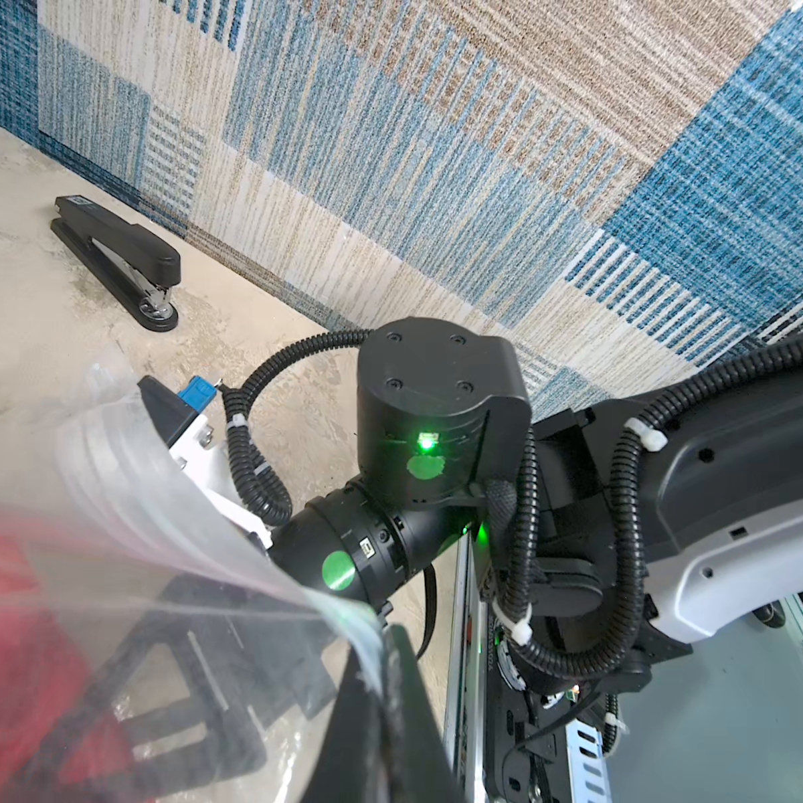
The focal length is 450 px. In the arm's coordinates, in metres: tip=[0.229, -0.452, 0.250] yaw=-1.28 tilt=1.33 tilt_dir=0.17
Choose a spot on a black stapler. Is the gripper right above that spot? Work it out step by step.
Black stapler: at (125, 255)
Where the gripper would land: below the image
Error right in the image ≈ -0.172 m
Error up in the image ≈ 0.345 m
Image right, in the arm's axes = (cos(yaw), sin(yaw)) = (cos(-1.28), sin(-1.28)) = (0.287, -0.958)
Image up, in the arm's axes = (-sin(yaw), cos(yaw)) = (0.958, 0.287)
Move = error right · image right + error up · image up = -0.172 · (0.287, -0.958) + 0.345 · (0.958, 0.287) = (0.281, 0.264) m
New position = tip + move = (0.229, -0.452) + (0.281, 0.264) = (0.510, -0.188) m
Length of the move = √(0.281² + 0.264²) = 0.386 m
Lined up (within 0.02 m)? 0.386 ≥ 0.02, so no
